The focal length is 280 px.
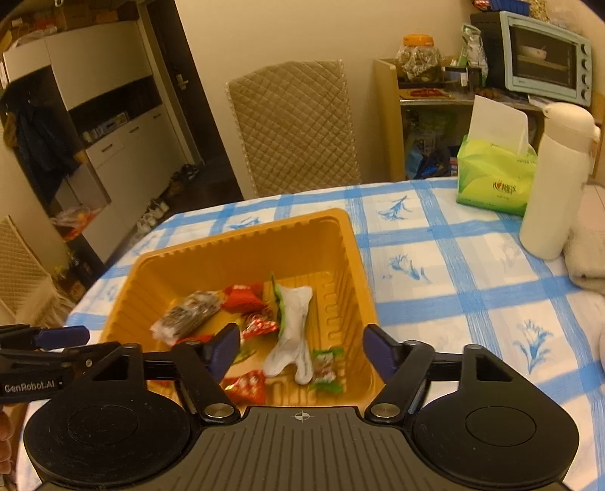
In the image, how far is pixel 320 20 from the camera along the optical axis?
0.807 meters

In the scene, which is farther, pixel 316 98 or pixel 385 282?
pixel 316 98

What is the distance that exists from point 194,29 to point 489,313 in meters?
1.395

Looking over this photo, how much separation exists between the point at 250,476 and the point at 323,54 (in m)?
1.233

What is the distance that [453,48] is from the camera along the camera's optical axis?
0.768m

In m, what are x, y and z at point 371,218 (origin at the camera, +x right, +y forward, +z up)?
(0.098, 0.387, 0.061)

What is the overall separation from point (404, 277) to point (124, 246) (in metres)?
2.309

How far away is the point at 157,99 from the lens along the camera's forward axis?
2368 millimetres

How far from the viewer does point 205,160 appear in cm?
305.3

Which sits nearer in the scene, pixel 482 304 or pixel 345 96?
pixel 482 304

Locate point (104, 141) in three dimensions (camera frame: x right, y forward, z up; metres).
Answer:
(-1.602, 1.728, 0.979)

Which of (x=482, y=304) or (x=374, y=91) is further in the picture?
(x=374, y=91)

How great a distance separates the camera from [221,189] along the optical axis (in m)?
2.444

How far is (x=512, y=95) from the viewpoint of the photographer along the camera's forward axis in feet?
2.081

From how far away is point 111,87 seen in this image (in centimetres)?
170.0

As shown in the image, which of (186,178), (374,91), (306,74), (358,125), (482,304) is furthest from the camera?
(186,178)

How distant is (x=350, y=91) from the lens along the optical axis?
100.6 centimetres

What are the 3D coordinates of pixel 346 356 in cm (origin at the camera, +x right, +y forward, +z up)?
(3.9, 23.9, -8.4)

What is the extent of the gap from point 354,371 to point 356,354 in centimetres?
1.6

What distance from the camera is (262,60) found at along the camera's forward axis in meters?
0.951

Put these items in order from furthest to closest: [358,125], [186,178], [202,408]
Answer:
[186,178] > [358,125] > [202,408]

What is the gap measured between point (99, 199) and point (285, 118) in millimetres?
1774

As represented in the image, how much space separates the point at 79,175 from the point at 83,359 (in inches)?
91.49
